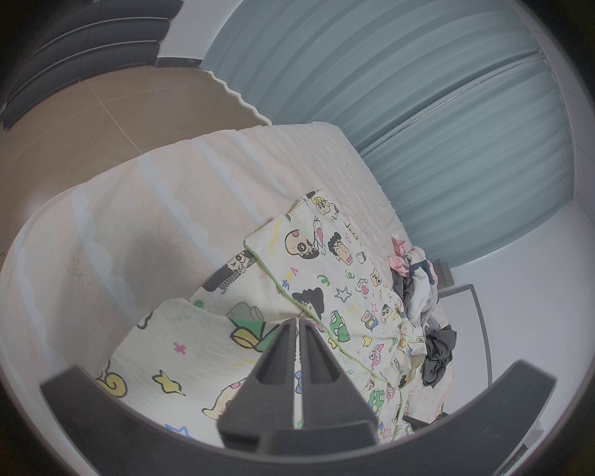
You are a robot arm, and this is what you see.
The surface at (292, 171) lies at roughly 28.7 centimeters from the camera.
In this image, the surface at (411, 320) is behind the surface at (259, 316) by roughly 28.0 centimeters.
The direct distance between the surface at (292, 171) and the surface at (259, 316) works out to 24.9 centimeters.
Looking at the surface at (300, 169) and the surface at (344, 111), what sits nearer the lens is the surface at (300, 169).
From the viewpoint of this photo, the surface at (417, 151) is 93.6 centimeters away.
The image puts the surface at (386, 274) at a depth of 41.6 centimeters.
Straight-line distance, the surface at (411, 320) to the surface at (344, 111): 130.3 centimeters.
